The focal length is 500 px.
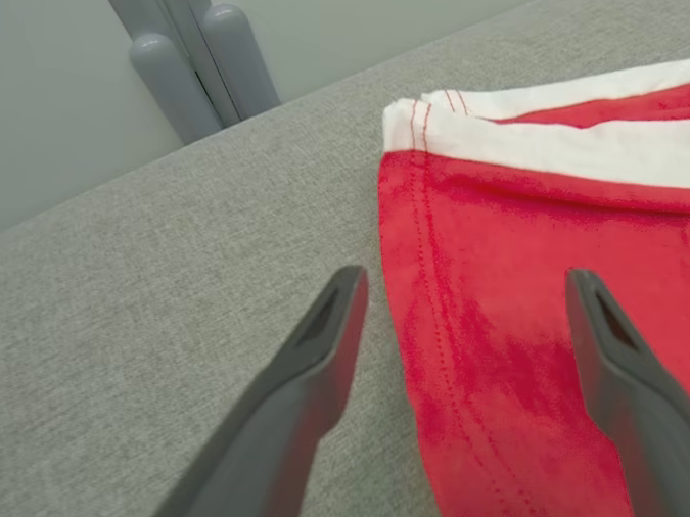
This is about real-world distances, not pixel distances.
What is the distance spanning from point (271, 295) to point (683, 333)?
0.132 m

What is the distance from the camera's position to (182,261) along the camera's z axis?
200 mm

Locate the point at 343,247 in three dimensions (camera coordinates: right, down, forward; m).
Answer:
(0.000, -0.004, 0.187)

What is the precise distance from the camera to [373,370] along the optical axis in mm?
157

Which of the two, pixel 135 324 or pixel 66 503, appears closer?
pixel 66 503

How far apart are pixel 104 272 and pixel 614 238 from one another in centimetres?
18.3

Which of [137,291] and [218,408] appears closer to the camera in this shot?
[218,408]

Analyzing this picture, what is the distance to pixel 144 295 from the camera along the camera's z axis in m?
0.193

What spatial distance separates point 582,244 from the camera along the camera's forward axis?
0.498 ft

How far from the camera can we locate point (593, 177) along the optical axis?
159 millimetres

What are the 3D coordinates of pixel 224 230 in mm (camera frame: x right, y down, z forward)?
(-45, -11, 205)

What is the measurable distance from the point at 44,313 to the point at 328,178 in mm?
112

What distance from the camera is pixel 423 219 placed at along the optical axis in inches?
6.75

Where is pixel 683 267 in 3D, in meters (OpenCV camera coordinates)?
(0.106, 0.003, 0.139)

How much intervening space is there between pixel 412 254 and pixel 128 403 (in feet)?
0.325

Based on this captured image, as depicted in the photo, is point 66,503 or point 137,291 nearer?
point 66,503

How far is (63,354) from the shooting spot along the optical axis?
7.30 inches

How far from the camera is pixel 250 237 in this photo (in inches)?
7.89

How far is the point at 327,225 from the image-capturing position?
196 millimetres

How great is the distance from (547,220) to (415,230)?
1.77 inches

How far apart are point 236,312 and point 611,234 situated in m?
0.129
